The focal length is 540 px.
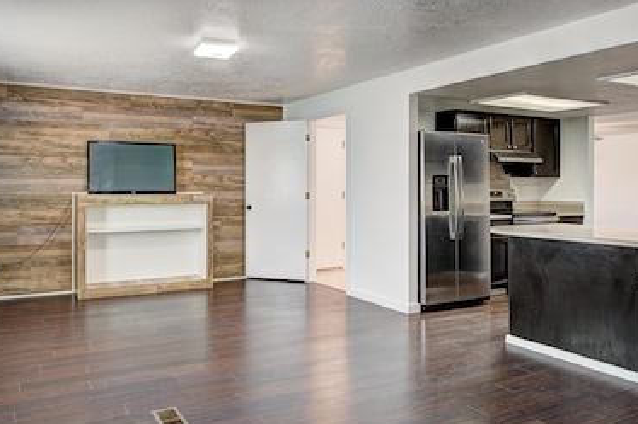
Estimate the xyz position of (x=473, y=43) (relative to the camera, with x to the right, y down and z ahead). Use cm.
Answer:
(119, -133, 429)

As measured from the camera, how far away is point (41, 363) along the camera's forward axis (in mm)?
3544

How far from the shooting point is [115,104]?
5.97 metres

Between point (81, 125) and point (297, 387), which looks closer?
point (297, 387)

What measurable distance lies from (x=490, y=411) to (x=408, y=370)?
2.29 ft

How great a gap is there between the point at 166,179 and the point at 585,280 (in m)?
4.35

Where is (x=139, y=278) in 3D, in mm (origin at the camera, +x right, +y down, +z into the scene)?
(-2112, 771, 6138)

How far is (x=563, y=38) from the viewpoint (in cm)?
384

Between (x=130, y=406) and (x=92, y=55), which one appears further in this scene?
(x=92, y=55)

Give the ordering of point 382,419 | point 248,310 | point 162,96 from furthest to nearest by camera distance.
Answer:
point 162,96 > point 248,310 > point 382,419

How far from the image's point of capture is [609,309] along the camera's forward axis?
12.3 ft

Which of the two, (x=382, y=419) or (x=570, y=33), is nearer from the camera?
(x=382, y=419)

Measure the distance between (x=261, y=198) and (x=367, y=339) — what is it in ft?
9.70

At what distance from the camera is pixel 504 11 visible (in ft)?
11.5

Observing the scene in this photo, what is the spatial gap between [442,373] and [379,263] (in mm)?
2111

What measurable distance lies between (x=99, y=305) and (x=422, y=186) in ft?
11.2

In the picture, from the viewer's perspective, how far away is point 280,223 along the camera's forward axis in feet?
22.4

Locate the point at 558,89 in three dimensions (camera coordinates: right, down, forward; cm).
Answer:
(216, -113, 511)

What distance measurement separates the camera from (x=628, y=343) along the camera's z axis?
3665mm

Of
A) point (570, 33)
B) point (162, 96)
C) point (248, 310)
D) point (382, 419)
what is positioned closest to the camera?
point (382, 419)

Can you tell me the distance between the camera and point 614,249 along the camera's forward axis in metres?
3.74

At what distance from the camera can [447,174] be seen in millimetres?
5542

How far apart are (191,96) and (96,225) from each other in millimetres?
1922
